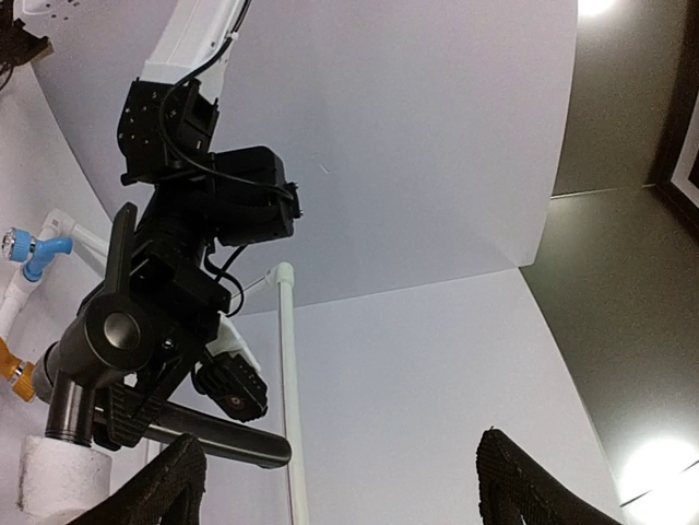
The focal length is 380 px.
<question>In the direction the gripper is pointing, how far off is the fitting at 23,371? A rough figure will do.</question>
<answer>About 13 cm.</answer>
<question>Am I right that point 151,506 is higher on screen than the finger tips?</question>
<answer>No.</answer>
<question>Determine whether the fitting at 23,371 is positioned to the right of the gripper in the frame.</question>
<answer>No.</answer>
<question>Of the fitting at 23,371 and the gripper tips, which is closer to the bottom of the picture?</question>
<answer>The gripper tips.</answer>
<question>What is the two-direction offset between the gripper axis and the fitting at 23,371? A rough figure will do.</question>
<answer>Left by 31 cm / down by 13 cm.</answer>
